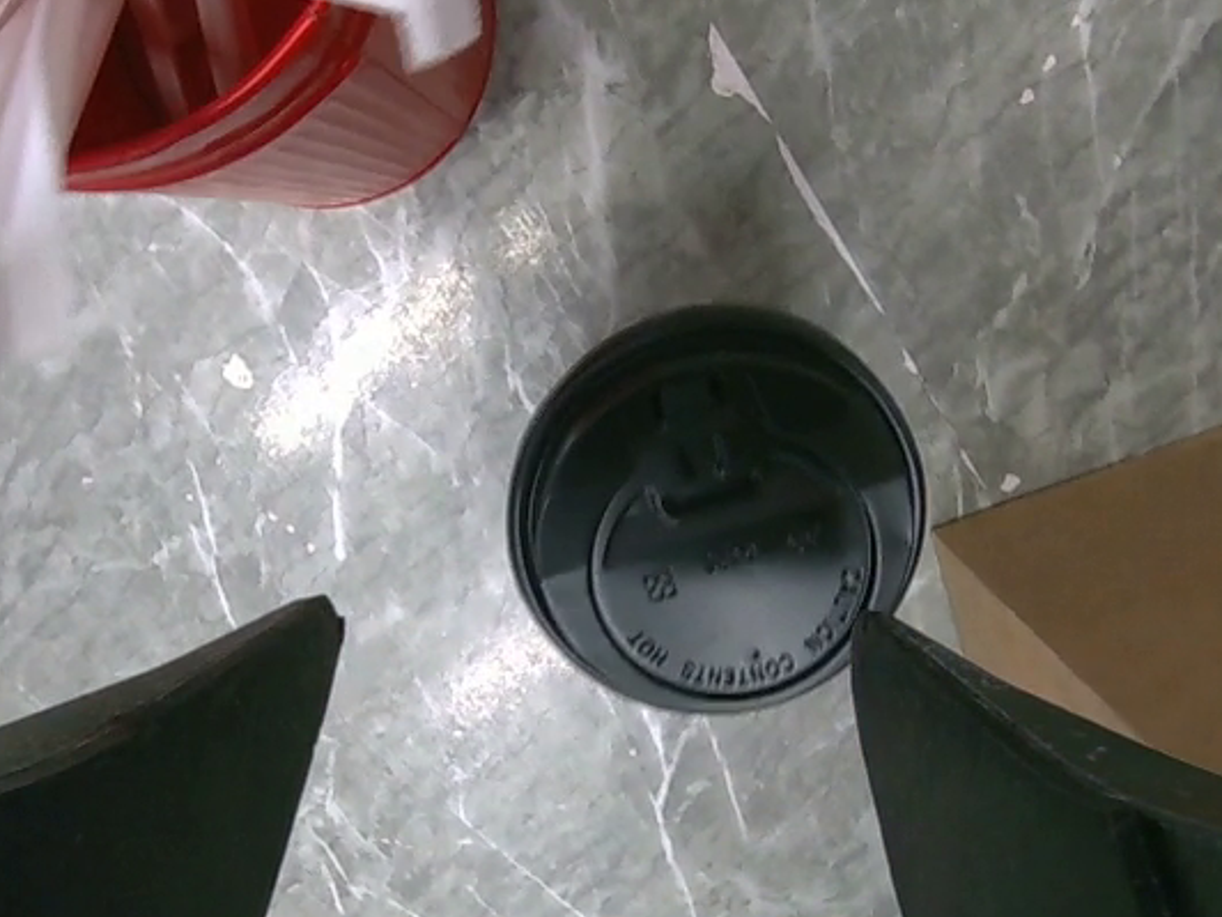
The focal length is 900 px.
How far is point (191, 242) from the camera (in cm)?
27.3
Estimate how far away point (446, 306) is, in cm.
28.2
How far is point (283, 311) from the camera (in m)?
0.280
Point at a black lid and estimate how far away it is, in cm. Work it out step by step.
Pixel: (717, 492)
Edge pixels: (570, 656), (859, 366)
Size in pixels = sqrt((859 - 570)**2 + (656 - 366)**2) = 409 px
True size ~ 8.5 cm
Depth = focal length * true size / size in pixels = 900 * 8.5 / 409 = 18.7 cm
